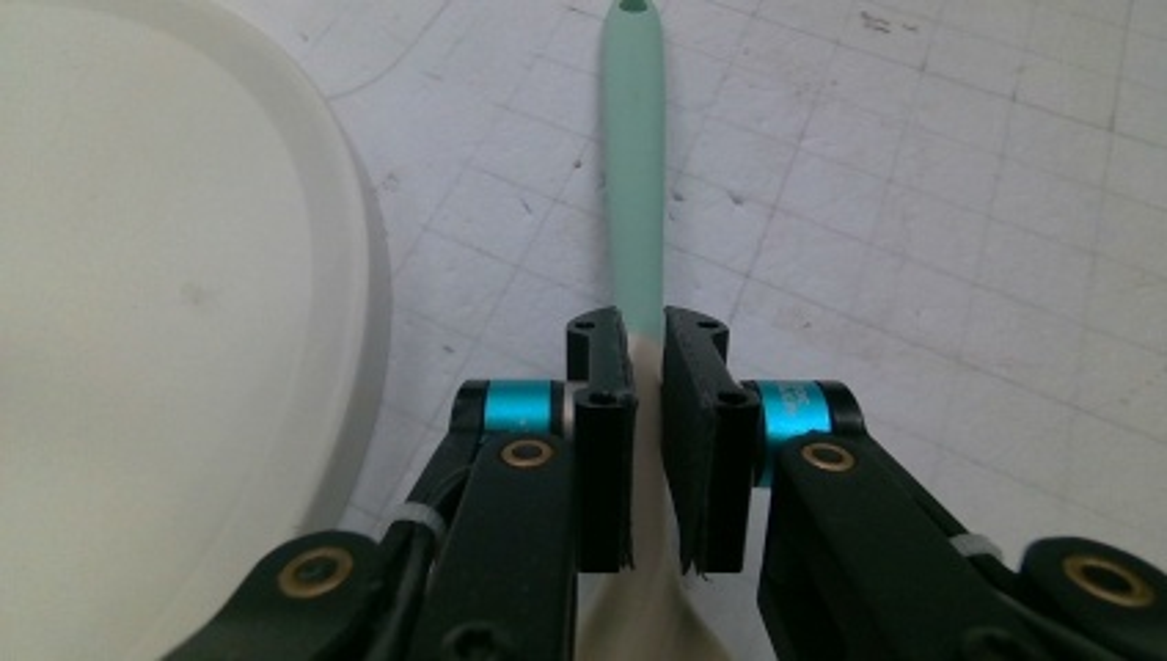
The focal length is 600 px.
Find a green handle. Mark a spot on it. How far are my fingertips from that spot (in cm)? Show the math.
Where the fingertips would meet: pixel (638, 363), depth ~ 11.2 cm
Green handle: pixel (634, 48), depth ~ 15.5 cm
Ahead = object depth - fingertip depth = 15.5 - 11.2 = 4.3 cm
Right of the fingertips ~ 0.3 cm
Down from the fingertips ~ -8.0 cm
Distance = sqrt(ahead**2 + right**2 + down**2) = sqrt(4.3**2 + 0.3**2 + (-8.0)**2) = 9.1 cm
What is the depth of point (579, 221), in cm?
13.7
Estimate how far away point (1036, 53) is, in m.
0.159
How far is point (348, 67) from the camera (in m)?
0.156
